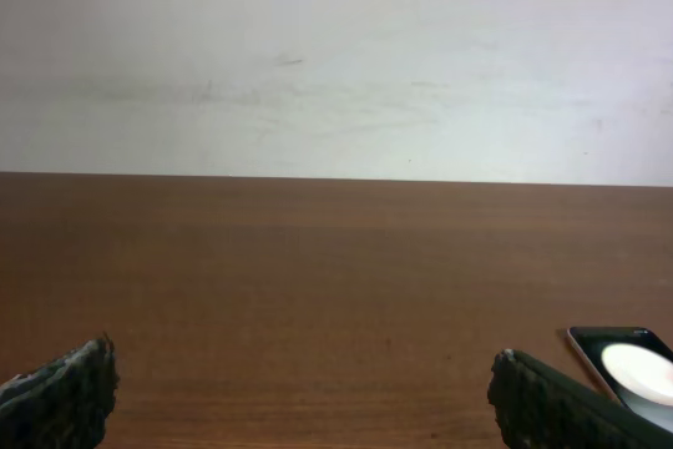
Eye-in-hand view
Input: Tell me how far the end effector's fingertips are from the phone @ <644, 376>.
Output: 33.7 centimeters
